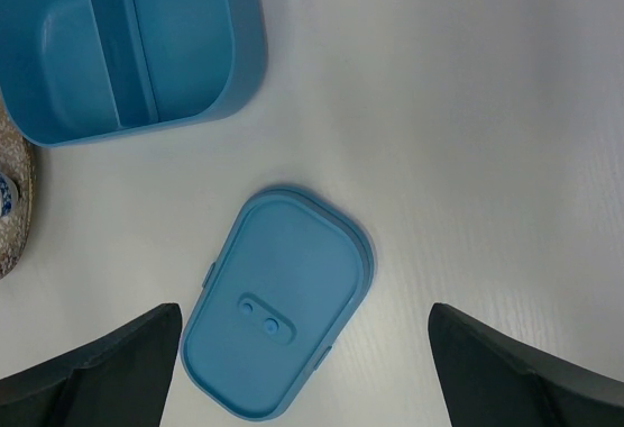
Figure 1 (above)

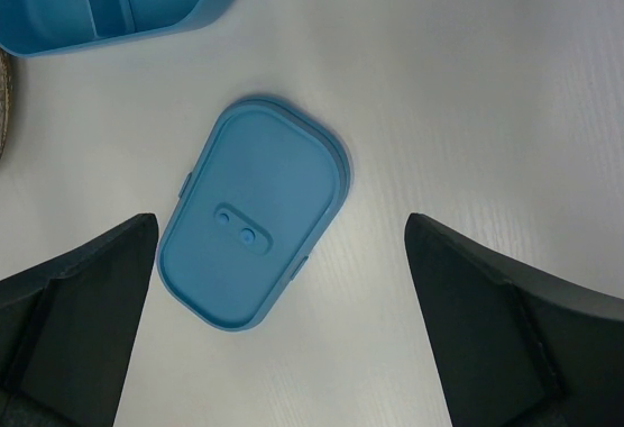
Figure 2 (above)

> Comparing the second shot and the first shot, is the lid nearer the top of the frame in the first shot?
no
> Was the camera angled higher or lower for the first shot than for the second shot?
higher
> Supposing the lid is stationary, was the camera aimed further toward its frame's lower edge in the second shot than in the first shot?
yes
